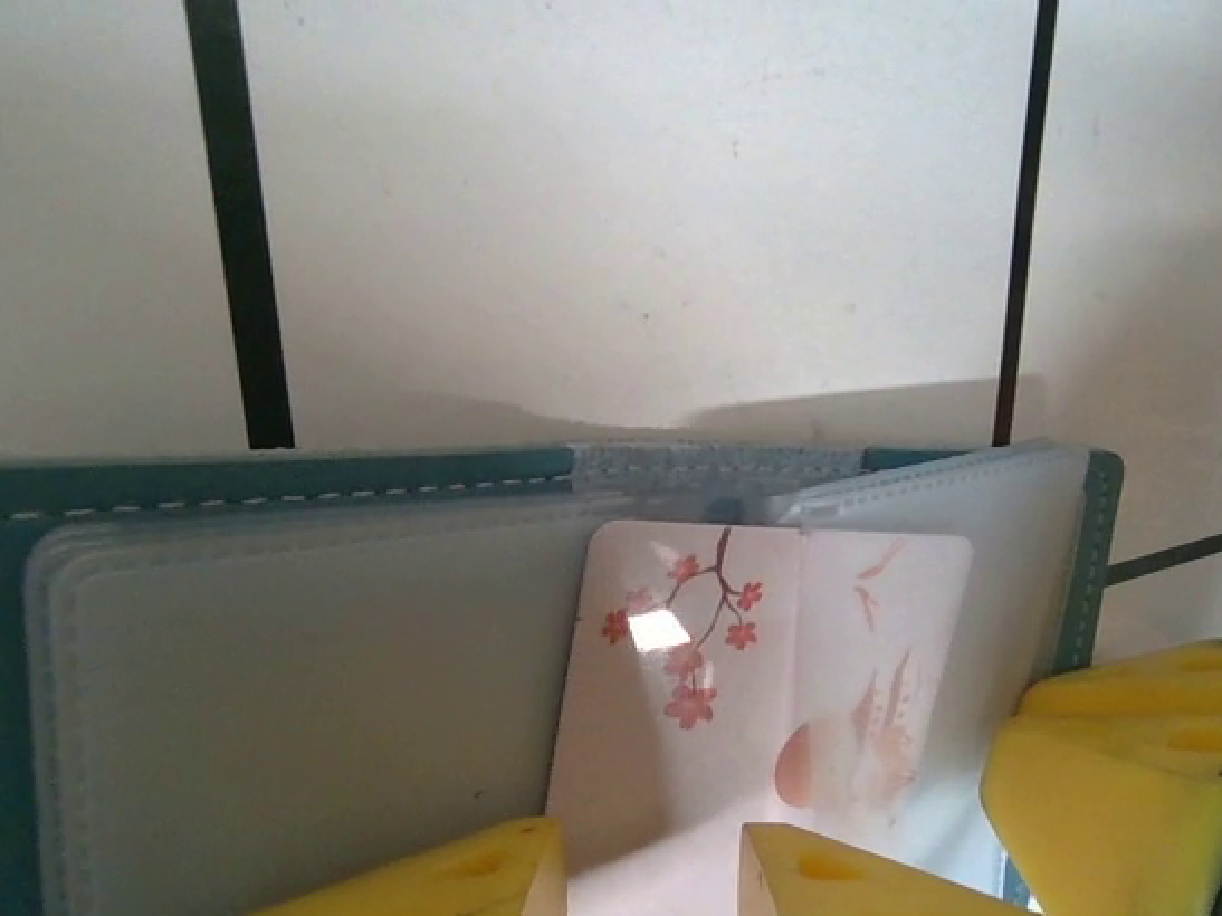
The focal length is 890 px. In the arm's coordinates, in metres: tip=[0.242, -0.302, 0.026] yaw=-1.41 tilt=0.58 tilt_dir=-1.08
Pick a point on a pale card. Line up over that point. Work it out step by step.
Pale card: pixel (778, 671)
Spot straight below the gripper: (632, 843)
Gap right in the picture ≈ 0.018 m
Gap up in the picture ≈ 0.017 m
Picture right, in the arm's axes = (cos(yaw), sin(yaw)) = (cos(-1.41), sin(-1.41)) = (0.160, -0.987)
Picture up, in the arm's axes = (-sin(yaw), cos(yaw)) = (0.987, 0.160)
Move = gap right · picture right + gap up · picture up = 0.018 · (0.160, -0.987) + 0.017 · (0.987, 0.160) = (0.020, -0.015) m
New position = tip + move = (0.242, -0.302) + (0.020, -0.015) = (0.262, -0.317) m
Length of the move = √(0.020² + (-0.015)²) = 0.025 m
Already lined up (within 0.02 m)? 0.025 ≥ 0.02, so no
